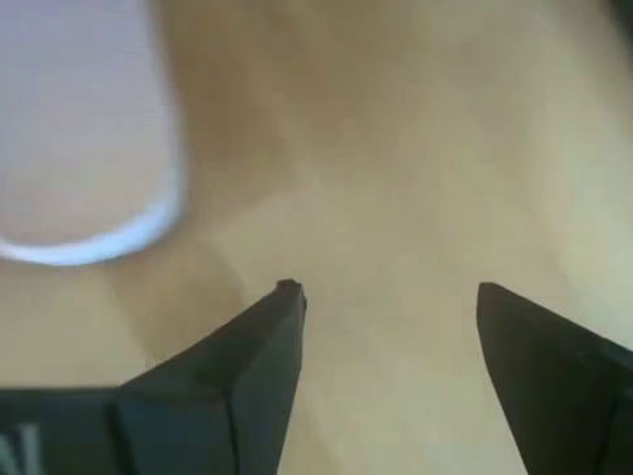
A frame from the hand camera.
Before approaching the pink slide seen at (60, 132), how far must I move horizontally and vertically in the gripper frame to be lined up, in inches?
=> 5.2 inches left, then 1.4 inches up
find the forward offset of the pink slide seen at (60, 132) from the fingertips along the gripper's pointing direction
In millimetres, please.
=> About 86 millimetres
